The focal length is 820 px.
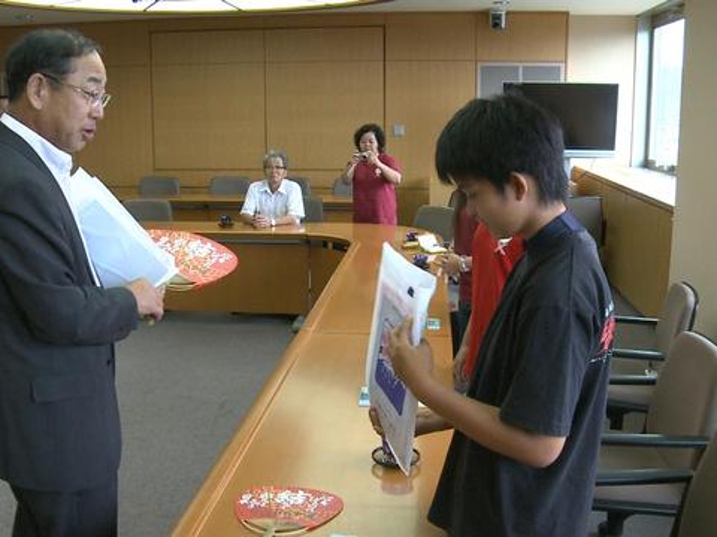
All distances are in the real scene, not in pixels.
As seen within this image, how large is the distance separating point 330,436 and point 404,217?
25.5 feet

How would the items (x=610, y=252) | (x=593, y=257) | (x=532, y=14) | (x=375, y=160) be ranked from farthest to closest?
(x=532, y=14) → (x=610, y=252) → (x=375, y=160) → (x=593, y=257)

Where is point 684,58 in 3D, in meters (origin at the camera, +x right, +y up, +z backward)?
(1.40, 0.90, -3.58)

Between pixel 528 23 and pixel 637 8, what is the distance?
1.24 metres

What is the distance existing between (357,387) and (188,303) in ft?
12.9

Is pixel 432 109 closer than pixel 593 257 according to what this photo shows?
No

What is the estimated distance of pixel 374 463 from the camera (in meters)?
1.86

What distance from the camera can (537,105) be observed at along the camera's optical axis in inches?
46.2

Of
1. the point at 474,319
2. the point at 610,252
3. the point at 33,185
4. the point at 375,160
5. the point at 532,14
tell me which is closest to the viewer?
the point at 33,185

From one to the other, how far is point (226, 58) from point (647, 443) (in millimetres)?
8340

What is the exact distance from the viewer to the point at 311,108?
970cm

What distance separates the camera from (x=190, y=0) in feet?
19.3

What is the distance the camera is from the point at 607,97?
7.25 metres

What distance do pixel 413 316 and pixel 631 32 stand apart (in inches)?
340

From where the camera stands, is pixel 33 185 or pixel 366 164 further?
pixel 366 164

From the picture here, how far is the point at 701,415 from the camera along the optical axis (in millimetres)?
2311

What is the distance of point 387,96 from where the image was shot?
9.61 metres

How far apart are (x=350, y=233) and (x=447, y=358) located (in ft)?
9.61

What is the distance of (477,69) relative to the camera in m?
9.42

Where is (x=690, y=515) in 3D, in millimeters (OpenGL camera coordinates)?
(731, -545, -1842)

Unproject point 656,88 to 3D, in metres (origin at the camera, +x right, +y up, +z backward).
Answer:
(3.09, 1.87, -8.67)

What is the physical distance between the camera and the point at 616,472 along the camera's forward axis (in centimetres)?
215
